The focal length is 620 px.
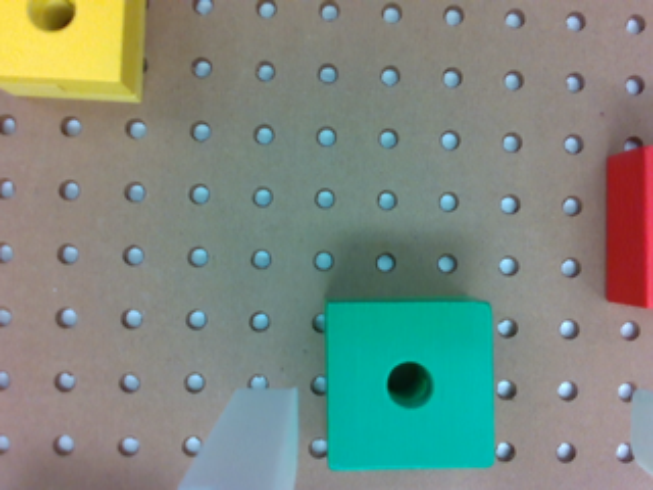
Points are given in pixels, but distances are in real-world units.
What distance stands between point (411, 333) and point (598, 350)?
9.0 centimetres

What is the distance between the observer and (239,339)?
0.830ft

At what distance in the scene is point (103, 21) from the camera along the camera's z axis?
8.75 inches

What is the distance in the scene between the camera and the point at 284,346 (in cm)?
25.4

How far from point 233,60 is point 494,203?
121 millimetres

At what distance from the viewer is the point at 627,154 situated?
24.5 cm

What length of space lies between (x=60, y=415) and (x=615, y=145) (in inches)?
9.82

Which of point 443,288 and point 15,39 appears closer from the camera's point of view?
point 15,39

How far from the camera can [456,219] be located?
0.843ft

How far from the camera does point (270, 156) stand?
0.25 meters

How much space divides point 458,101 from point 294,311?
0.357 feet

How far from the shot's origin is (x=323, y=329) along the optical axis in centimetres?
25.6

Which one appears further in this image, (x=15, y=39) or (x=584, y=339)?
(x=584, y=339)

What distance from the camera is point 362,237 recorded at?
0.838 ft

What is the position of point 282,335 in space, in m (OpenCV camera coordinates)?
(-0.018, 0.037, 0.254)

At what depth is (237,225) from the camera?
0.25m

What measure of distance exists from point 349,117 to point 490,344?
10.5 centimetres

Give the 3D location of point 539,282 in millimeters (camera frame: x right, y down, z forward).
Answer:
(87, 16, 258)

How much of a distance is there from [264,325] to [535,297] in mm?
112

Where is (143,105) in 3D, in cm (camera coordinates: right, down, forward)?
(-7.4, -5.5, 25.2)

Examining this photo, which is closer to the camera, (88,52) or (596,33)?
(88,52)
